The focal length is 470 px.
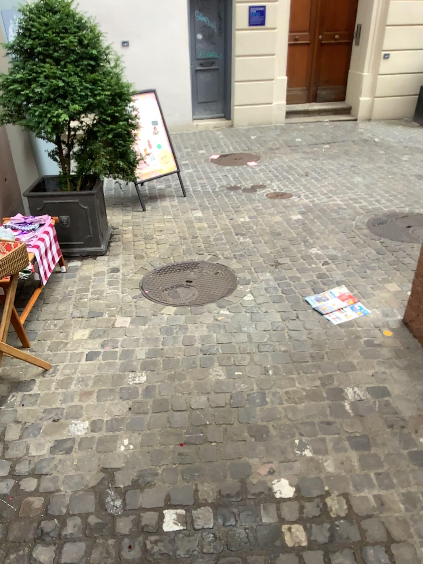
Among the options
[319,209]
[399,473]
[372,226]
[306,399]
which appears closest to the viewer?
[399,473]

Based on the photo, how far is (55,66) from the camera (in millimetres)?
3291

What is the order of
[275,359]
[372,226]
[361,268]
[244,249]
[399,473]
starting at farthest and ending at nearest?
[372,226] → [244,249] → [361,268] → [275,359] → [399,473]

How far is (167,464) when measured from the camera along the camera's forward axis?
6.62 feet

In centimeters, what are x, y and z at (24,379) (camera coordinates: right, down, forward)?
(-100, 55, 251)

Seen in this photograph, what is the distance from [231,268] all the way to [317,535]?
2134 millimetres

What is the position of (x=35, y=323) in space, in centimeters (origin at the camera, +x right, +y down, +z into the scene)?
(-112, 31, 298)

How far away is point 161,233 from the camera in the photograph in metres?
4.27

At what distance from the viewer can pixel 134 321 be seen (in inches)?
117

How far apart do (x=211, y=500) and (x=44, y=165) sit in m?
3.74

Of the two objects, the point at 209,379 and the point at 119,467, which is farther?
the point at 209,379

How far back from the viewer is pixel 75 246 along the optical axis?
3.81m

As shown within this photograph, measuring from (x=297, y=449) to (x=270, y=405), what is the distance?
29 cm

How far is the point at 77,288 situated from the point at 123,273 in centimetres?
38

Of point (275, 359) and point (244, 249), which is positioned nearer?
point (275, 359)

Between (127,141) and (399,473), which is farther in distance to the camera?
(127,141)

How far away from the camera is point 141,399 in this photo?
237 centimetres

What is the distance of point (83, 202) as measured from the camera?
3.71 m

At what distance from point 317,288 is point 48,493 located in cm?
212

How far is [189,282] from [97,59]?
1793mm

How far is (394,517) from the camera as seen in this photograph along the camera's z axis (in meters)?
1.79

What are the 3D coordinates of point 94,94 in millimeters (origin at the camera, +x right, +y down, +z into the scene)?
(-850, -1329, 3422)

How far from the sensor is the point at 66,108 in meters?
3.28
